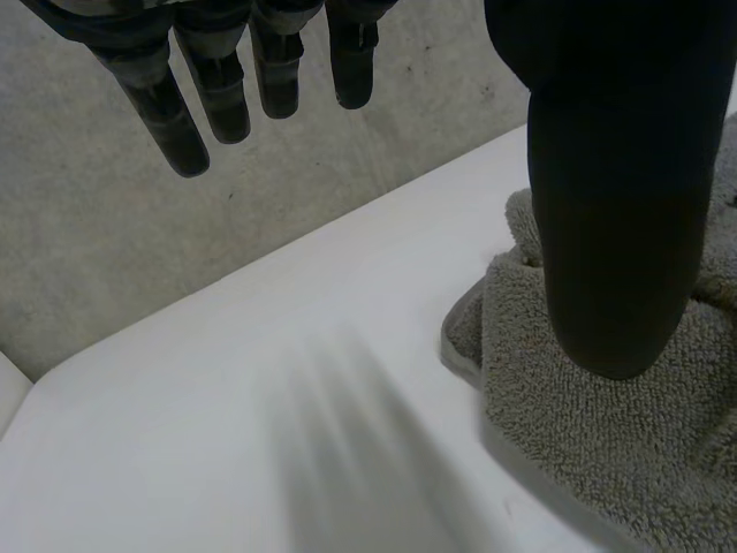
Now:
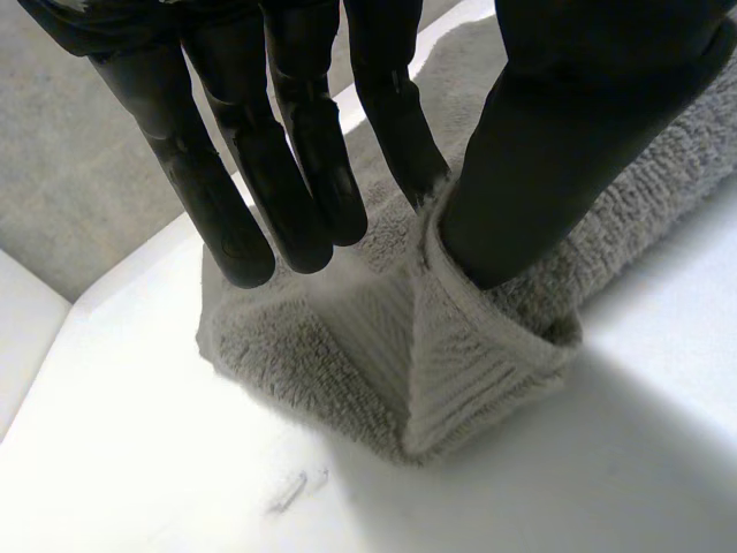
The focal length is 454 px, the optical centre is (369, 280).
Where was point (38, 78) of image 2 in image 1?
[53, 166]
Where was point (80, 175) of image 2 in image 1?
[72, 258]
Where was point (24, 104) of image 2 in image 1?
[33, 187]
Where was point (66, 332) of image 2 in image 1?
[20, 426]
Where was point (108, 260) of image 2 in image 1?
[82, 342]
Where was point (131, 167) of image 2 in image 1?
[126, 257]
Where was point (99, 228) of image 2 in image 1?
[80, 310]
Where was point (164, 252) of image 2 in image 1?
[142, 353]
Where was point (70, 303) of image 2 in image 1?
[31, 382]
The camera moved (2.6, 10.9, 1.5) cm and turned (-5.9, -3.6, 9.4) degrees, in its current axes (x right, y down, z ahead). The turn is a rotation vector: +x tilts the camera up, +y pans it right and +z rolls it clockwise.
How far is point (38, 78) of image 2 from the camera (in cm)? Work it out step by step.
Match in image 1: (53, 166)
Lens distortion: small
Corrected for the turn = (53, 166) rotated by (5.9, 3.6, -9.4) degrees = (69, 172)
Disparity in y = 172 - 78 = 94 px
Pixels from centre = 172 - 280 = -108 px
Depth = (focal length * move down - pixels from centre * move ahead) / disparity = (454 * 10.9 - (-108) * 1.5) / 94 = (4948.6 - (-162)) / 94 = 5110.6 / 94 = 54.4 cm
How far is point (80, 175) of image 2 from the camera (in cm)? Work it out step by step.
Match in image 1: (72, 258)
Lens distortion: small
Corrected for the turn = (72, 258) rotated by (5.9, 3.6, -9.4) degrees = (106, 258)
Disparity in y = 258 - 175 = 83 px
Pixels from centre = 258 - 280 = -22 px
Depth = (focal length * move down - pixels from centre * move ahead) / disparity = (454 * 10.9 - (-22) * 1.5) / 83 = (4948.6 - (-33)) / 83 = 4981.6 / 83 = 60.0 cm
